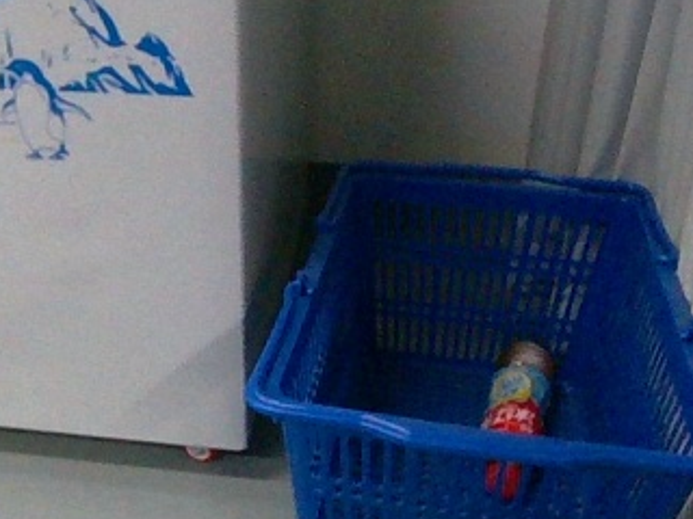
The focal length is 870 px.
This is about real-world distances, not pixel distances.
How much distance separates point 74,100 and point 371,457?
0.363 meters

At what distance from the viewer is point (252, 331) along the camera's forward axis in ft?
2.625

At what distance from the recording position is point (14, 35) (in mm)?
645

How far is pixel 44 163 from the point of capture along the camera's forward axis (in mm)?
697

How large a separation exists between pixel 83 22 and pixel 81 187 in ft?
0.452

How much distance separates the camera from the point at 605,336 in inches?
34.25

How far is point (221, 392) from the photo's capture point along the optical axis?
0.810m

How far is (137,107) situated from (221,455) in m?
0.413

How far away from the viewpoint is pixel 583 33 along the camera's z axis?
945 mm

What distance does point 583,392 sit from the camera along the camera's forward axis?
91.9 centimetres

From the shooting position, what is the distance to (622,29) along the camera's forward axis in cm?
92.9

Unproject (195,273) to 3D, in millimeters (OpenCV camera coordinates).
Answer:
(-132, 13, 746)

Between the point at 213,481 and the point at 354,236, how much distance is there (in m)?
0.296

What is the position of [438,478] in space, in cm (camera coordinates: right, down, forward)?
(7.0, 16.9, 66.2)

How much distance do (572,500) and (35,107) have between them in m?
0.514

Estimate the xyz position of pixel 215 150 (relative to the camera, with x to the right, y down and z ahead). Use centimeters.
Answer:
(-10.5, -8.7, 68.8)

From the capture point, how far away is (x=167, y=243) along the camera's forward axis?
28.79 inches

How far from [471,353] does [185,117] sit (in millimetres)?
483
